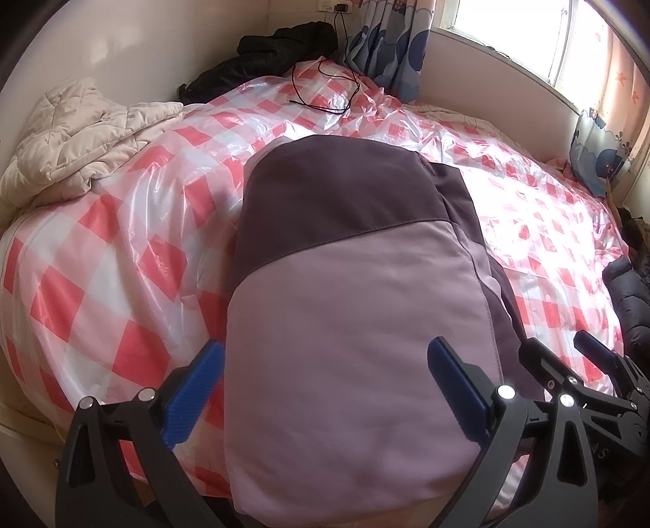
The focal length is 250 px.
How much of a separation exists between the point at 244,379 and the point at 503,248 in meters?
0.51

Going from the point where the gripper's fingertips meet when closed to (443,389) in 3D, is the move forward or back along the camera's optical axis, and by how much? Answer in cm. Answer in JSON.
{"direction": "back", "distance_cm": 4.0}

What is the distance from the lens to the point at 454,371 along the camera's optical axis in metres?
0.08

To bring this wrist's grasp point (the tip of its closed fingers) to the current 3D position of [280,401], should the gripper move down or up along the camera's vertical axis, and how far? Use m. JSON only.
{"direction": "down", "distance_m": 0.042}

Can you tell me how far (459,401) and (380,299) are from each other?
0.08 meters

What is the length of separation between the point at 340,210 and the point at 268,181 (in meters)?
0.10

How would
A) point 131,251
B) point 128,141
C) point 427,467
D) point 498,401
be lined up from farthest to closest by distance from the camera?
point 128,141
point 131,251
point 427,467
point 498,401

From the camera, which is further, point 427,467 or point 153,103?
point 153,103

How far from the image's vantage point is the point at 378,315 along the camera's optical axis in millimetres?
147

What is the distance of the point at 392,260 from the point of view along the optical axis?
16.3 cm

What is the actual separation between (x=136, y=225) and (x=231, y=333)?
6.86 inches

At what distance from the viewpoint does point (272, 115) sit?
569 millimetres

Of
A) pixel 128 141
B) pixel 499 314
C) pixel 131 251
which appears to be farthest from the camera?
pixel 128 141

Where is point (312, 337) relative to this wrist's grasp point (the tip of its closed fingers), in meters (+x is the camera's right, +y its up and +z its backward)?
(-0.007, -0.005, -0.016)

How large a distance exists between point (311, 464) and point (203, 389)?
0.258 ft

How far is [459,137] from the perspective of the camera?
2.320 ft

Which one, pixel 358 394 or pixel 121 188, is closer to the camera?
pixel 358 394

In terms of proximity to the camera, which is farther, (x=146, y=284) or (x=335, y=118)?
(x=335, y=118)

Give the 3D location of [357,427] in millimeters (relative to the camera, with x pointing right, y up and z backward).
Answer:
(18, -86, -119)

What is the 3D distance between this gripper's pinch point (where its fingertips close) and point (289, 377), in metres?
0.04

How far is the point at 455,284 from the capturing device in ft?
0.51

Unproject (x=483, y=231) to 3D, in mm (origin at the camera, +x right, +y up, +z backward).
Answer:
(329, 84, -443)

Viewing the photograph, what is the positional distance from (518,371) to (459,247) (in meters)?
0.11

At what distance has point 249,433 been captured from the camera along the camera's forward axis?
0.13 meters

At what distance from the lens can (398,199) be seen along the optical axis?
0.18 metres

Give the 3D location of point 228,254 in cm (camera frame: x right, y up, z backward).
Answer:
(-12.9, 2.3, -31.6)

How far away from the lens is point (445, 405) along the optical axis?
0.12 m
